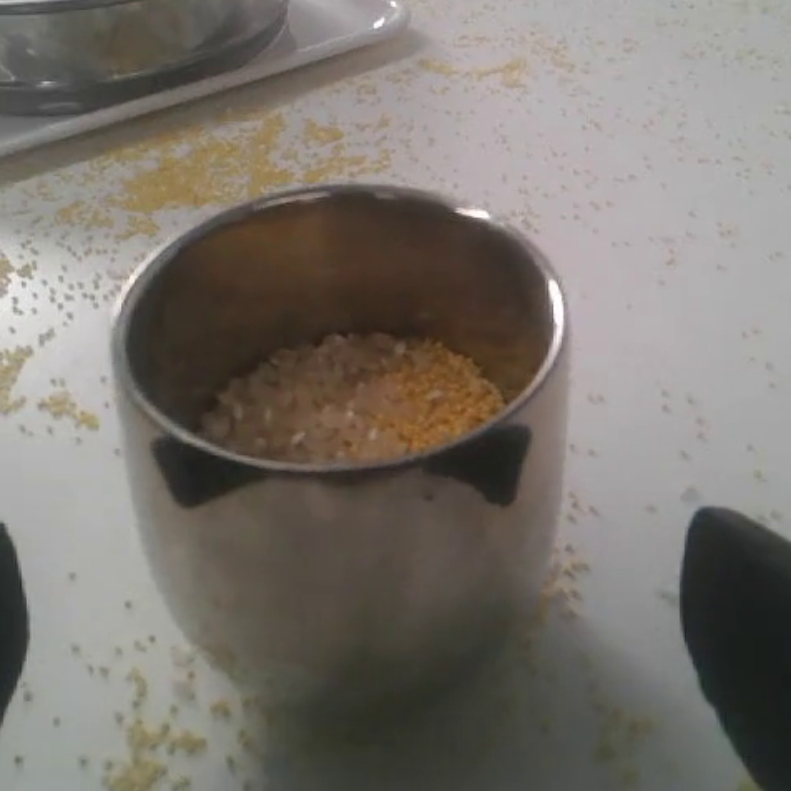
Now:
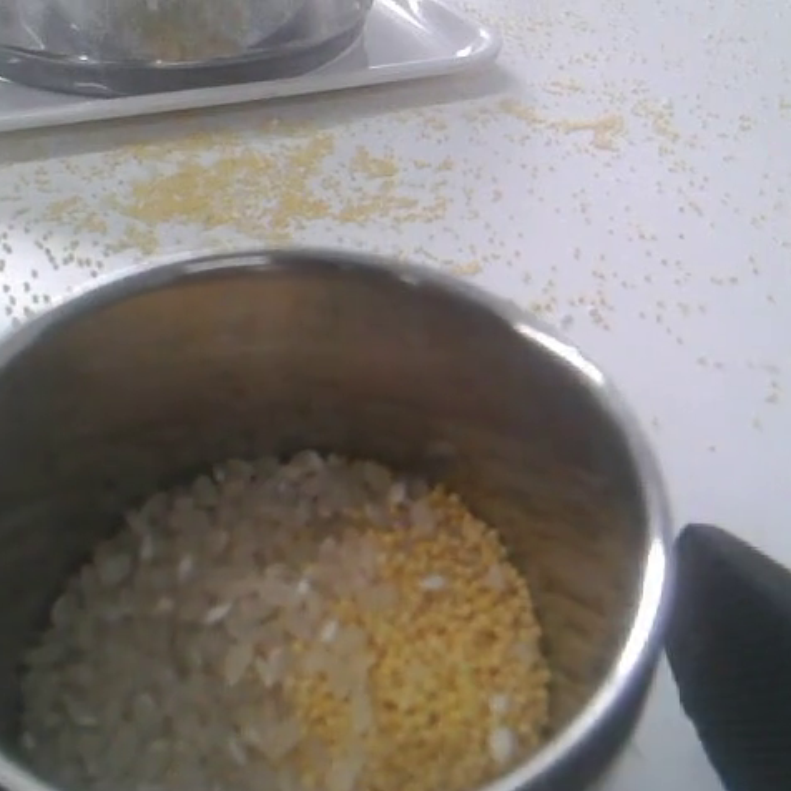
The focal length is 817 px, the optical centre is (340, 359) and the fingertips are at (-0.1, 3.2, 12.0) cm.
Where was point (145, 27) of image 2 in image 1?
[101, 47]
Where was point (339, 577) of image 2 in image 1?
[372, 404]
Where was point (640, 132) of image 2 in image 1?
[541, 67]
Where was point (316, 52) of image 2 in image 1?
[252, 44]
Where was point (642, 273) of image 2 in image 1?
[558, 184]
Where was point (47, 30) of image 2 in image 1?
[16, 64]
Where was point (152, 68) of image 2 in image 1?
[113, 82]
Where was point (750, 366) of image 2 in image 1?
[651, 241]
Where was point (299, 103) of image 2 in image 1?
[246, 91]
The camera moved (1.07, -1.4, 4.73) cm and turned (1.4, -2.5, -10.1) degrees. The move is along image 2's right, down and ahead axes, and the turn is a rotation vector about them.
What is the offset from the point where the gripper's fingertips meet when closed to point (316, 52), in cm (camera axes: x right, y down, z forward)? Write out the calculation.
In image 1: (252, 44)
Lens distortion: small
Without the rotation = (252, 44) rotated by (-1.4, 2.5, 10.1) degrees = (342, 60)
Disparity in x = 342 − 316 = 26 px
Pixels from centre = 342 − 340 = 2 px
Depth = (focal length × move right − pixels from centre × move ahead) ÷ disparity = (817 × 1.07 − 2 × 4.73) ÷ 26 = (874.19 − 9.46) ÷ 26 = 864.73 ÷ 26 = 33.3 cm
Right of the camera = (x − centre x) × depth ÷ focal length = (316 − 340) × 33.3 ÷ 817 = -1.0 cm
Down from the camera = (y − centre y) × depth ÷ focal length = (52 − 359) × 33.3 ÷ 817 = -12.5 cm
From the fingertips = (right, down, depth) − fingertips = (-1.0, -12.5, 33.3) − (-0.1, 3.2, 12.0) = (-0.9, -15.7, 21.3) cm
Is that point where the fingertips would close? no
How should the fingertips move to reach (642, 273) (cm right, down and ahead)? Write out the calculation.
In image 1: (558, 184)
Lens distortion: small
Without the rotation = (558, 184) rotated by (-1.4, 2.5, 10.1) degrees = (621, 247)
Disparity in y = 247 − 273 = -26 px
Pixels from centre = 247 − 359 = -112 px
Depth = (focal length × move down − pixels from centre × move ahead) ÷ disparity = (817 × (-1.4) − (-112) × 4.73) ÷ (-26) = (-1143.8 − (-529.76)) ÷ (-26) = -614.04 ÷ (-26) = 23.6 cm
Right of the camera = (x − centre x) × depth ÷ focal length = (642 − 340) × 23.6 ÷ 817 = 8.7 cm
Down from the camera = (y − centre y) × depth ÷ focal length = (273 − 359) × 23.6 ÷ 817 = -2.5 cm
From the fingertips = (right, down, depth) − fingertips = (8.7, -2.5, 23.6) − (-0.1, 3.2, 12.0) = (8.8, -5.7, 11.6) cm
Is that point where the fingertips would close? no
